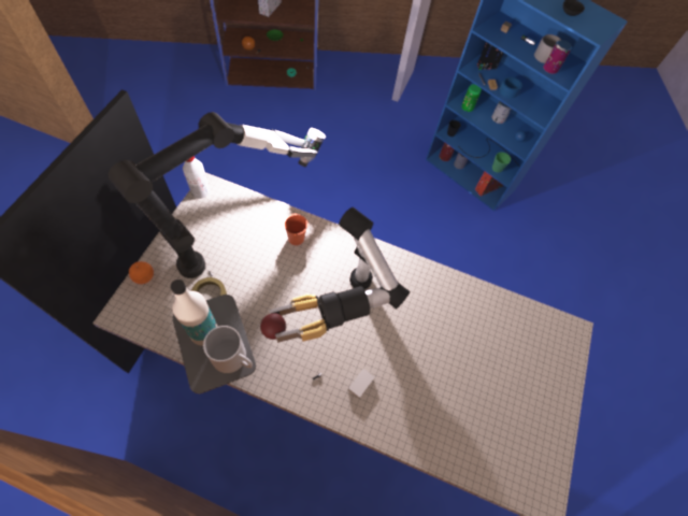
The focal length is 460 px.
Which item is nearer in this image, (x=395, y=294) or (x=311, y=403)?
(x=395, y=294)

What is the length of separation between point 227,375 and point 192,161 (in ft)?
2.206

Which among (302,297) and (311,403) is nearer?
(302,297)

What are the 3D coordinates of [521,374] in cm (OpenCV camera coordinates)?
(52.7, 34.5, 136.0)

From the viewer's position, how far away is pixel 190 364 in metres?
1.207

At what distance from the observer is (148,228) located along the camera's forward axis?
182.9 cm

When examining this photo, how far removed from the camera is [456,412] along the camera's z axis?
4.246 feet

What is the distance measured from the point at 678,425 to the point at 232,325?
7.293 ft

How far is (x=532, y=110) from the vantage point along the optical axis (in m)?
2.192

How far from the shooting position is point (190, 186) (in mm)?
1515

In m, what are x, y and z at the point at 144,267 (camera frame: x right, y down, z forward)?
(-0.594, 0.027, 1.367)

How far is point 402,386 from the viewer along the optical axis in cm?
131.7

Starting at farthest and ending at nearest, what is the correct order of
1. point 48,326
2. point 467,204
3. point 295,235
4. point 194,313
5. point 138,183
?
point 467,204, point 48,326, point 295,235, point 194,313, point 138,183

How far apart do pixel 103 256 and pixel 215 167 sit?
123.3cm

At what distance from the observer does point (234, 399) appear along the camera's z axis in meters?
2.110

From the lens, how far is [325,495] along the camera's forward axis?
1.953 m

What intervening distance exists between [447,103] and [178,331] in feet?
6.241
